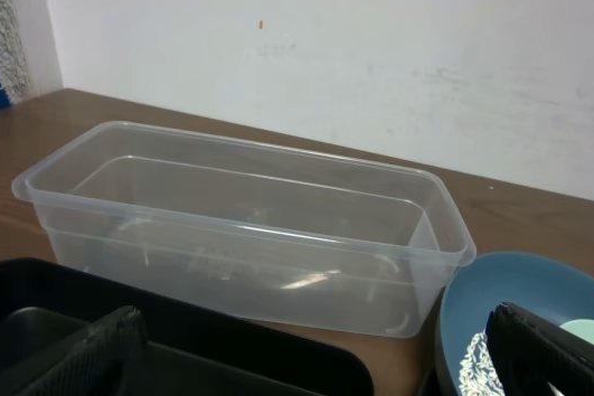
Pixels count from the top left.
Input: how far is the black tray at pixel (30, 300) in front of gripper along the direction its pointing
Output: 13.8 cm
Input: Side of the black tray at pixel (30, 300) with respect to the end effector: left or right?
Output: left
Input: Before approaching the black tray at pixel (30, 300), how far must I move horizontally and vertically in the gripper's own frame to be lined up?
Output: left 21.8 cm / down 11.8 cm
